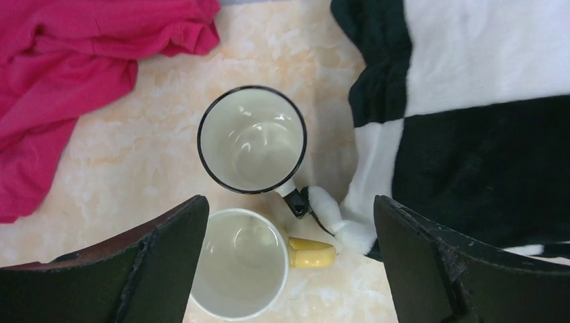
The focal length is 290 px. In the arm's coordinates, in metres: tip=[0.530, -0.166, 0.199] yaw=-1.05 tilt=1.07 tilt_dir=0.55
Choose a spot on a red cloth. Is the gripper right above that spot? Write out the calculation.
Red cloth: at (74, 42)
Spot straight below the gripper: (294, 207)
Error right in the picture ≈ -0.229 m
Error up in the picture ≈ 0.169 m
Picture right, in the arm's axes = (cos(yaw), sin(yaw)) = (cos(-1.05), sin(-1.05)) = (0.498, -0.867)
Picture up, in the arm's axes = (-sin(yaw), cos(yaw)) = (0.867, 0.498)
Move = error right · picture right + error up · picture up = -0.229 · (0.498, -0.867) + 0.169 · (0.867, 0.498) = (0.032, 0.283) m
Goal = tip + move = (0.530, -0.166) + (0.032, 0.283) = (0.562, 0.117) m
Length of the move = √(0.032² + 0.283²) = 0.285 m
Lined up (within 0.02 m)? 0.285 ≥ 0.02, so no
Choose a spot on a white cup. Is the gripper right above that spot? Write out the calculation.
White cup: at (250, 254)
Spot straight below the gripper: (294, 207)
Error right in the picture ≈ -0.050 m
Error up in the picture ≈ -0.045 m
Picture right, in the arm's axes = (cos(yaw), sin(yaw)) = (cos(-1.05), sin(-1.05)) = (0.498, -0.867)
Picture up, in the arm's axes = (-sin(yaw), cos(yaw)) = (0.867, 0.498)
Move = error right · picture right + error up · picture up = -0.050 · (0.498, -0.867) + (-0.045) · (0.867, 0.498) = (-0.064, 0.021) m
Goal = tip + move = (0.530, -0.166) + (-0.064, 0.021) = (0.466, -0.145) m
Length of the move = √((-0.064)² + 0.021²) = 0.067 m
Lined up (within 0.02 m)? 0.067 ≥ 0.02, so no
